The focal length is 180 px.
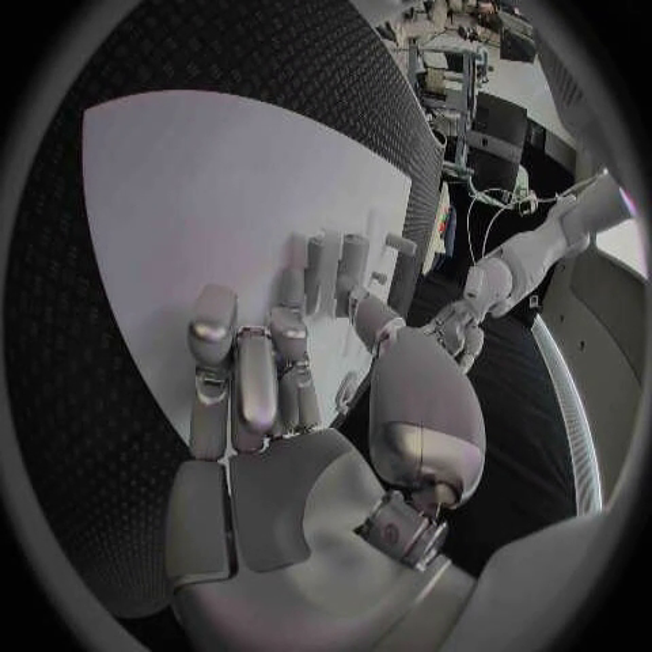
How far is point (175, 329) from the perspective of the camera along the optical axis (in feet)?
0.255

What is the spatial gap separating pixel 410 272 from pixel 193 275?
544 millimetres

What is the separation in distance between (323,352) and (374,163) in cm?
18.3

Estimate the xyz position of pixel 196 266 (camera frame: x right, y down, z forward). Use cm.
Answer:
(-6.3, -2.4, 7.7)

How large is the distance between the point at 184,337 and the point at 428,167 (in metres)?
0.530

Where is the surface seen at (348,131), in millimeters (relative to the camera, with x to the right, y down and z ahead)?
(23, -134, 122)

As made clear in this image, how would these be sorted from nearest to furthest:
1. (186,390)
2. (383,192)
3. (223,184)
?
(223,184), (186,390), (383,192)

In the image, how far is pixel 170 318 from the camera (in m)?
0.074

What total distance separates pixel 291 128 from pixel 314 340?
15.3 centimetres

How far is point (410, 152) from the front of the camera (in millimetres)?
237

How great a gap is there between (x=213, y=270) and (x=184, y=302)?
21 mm

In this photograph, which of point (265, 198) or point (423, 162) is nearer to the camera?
point (265, 198)

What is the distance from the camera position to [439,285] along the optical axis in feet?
6.096

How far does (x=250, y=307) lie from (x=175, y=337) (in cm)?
4.8

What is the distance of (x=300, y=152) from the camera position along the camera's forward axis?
97mm

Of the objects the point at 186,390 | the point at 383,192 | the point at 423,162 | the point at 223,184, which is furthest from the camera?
the point at 423,162

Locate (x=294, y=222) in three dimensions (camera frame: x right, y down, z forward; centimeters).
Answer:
(-1.9, -5.6, 11.5)

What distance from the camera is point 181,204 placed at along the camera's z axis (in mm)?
61

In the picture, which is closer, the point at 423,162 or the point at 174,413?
the point at 174,413

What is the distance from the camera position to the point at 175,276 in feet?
0.230

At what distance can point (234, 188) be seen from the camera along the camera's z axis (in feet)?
0.252

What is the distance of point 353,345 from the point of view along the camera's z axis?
0.300m

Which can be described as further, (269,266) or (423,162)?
(423,162)
